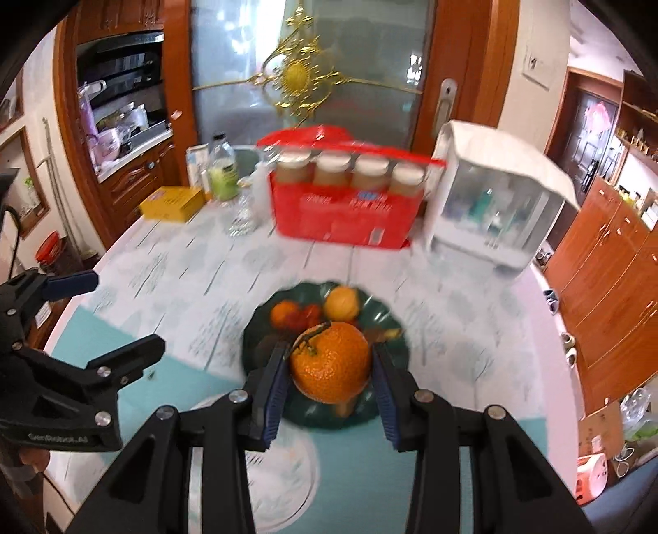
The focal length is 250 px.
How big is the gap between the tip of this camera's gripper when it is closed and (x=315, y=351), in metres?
0.026

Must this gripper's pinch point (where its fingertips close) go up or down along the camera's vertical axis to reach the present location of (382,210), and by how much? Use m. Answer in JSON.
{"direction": "up", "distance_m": 0.170}

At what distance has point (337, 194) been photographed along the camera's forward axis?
0.427 metres

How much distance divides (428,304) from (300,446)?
325 millimetres

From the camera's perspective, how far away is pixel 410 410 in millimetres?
73

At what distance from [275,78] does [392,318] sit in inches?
23.85

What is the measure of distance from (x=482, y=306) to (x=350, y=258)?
0.293 metres

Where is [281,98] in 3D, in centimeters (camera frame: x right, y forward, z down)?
(-11.9, 49.3, -45.7)

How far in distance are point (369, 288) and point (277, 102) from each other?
0.510 metres

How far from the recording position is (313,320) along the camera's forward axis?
14.45 inches

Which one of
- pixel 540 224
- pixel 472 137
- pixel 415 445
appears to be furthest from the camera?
pixel 540 224

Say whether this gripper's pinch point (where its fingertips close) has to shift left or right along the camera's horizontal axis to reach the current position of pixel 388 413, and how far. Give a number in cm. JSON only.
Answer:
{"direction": "right", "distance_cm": 2.0}

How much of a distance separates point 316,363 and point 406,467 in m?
0.281

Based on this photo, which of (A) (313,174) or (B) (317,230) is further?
(B) (317,230)

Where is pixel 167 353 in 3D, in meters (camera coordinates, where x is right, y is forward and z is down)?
(-0.264, 0.336, 0.115)

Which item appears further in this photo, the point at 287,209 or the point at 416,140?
the point at 416,140

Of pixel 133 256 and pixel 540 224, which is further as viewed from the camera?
pixel 133 256

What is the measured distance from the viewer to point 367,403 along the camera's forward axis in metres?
0.297

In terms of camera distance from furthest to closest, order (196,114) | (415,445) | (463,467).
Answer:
(196,114)
(463,467)
(415,445)

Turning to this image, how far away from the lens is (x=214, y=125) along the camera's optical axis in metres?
0.558

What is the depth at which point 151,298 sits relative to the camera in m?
0.401

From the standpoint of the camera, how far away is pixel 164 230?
1.761ft

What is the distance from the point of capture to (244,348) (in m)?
0.334

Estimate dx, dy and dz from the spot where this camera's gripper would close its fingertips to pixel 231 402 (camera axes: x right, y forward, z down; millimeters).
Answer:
(-34, -56, 4)

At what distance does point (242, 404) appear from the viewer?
0.239ft

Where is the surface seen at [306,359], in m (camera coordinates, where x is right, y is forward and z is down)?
(-0.010, 0.105, 0.033)

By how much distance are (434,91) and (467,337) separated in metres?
0.530
